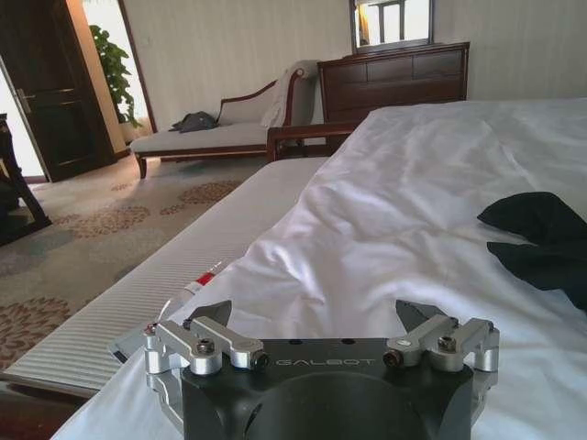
How much extra depth does the point at (111, 126) have over the point at (493, 50)? (Unit: meters) Around 1.66 metres.
Not the pixel distance, the real one: how far is the point at (517, 39) from the point at (215, 198)? (Unit: meters) Around 2.76 metres.
Please identify which of the point at (113, 269) and the point at (326, 102) is nearest the camera. The point at (113, 269).
Quick one: the point at (287, 42) nearer the lens than the point at (215, 198)? Reply YES or NO. NO.
